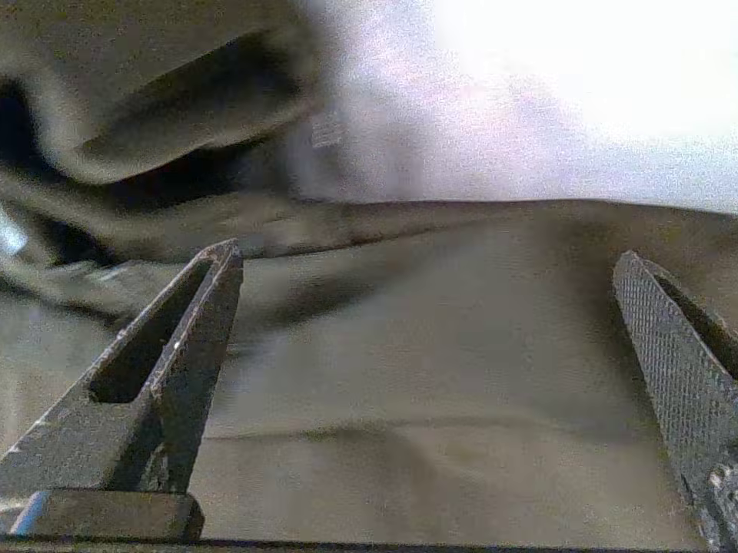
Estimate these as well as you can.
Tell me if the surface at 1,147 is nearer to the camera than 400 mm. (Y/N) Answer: Y
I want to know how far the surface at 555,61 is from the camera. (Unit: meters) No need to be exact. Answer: 0.18 m
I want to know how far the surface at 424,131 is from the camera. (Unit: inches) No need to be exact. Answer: 8 in
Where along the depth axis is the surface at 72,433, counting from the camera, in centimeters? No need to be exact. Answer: 7 cm
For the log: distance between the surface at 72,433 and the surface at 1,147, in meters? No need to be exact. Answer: 0.13 m
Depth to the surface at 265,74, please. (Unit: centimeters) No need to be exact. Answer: 19 cm
